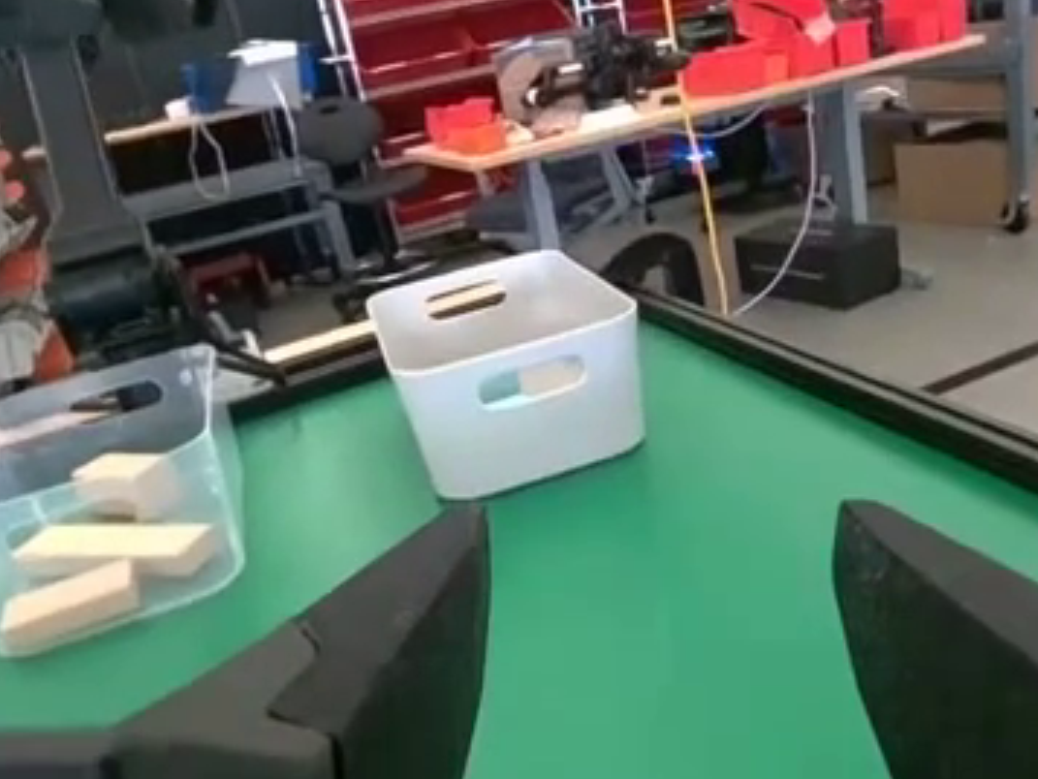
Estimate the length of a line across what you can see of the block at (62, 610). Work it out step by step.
Real size ≈ 6.2 cm
Endpoints: (2, 631), (137, 585)
Size in the image = √((137 - 2)² + (631 - 585)²) = 143 px
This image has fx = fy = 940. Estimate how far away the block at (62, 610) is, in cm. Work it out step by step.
Depth = focal length · real size / size in the image = 940 · 6.2 / 143 = 40.8 cm
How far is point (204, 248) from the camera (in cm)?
384.3
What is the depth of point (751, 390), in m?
0.573
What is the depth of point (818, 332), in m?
2.808
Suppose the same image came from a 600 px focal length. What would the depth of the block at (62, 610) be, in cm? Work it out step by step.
Depth = focal length · real size / size in the image = 600 · 6.2 / 143 = 26.0 cm
